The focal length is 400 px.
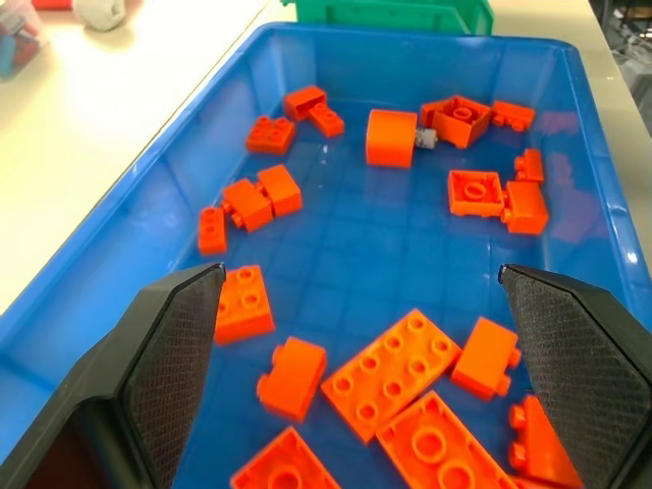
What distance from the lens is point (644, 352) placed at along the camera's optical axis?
2.38 inches

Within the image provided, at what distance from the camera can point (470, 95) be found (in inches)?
12.19

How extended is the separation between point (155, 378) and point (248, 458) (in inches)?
4.79

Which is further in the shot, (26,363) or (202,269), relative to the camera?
(26,363)

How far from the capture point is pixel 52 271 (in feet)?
0.526

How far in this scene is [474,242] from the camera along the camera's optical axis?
231mm

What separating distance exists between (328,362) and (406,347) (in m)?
0.038

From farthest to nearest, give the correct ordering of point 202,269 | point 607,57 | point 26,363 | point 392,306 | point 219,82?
point 607,57 > point 219,82 > point 392,306 > point 26,363 > point 202,269

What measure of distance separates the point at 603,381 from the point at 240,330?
158mm

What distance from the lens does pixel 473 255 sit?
0.226 metres

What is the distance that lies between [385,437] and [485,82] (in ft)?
0.871

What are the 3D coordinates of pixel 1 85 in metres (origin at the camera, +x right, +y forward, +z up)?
(-0.318, 0.389, 0.161)

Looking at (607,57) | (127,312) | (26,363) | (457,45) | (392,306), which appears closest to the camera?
(127,312)

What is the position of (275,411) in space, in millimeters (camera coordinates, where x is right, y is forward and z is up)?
(-21, 171, -69)

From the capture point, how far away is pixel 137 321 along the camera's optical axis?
6.6 cm

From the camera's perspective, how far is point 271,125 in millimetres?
302

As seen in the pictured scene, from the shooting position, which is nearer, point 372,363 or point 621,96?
point 372,363

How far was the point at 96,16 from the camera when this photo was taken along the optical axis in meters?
0.445

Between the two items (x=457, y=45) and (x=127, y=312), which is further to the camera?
(x=457, y=45)

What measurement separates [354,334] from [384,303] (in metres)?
0.024

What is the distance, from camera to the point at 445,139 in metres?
0.290

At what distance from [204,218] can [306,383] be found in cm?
12.1

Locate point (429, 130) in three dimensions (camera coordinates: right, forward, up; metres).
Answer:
(0.073, 0.281, 0.083)
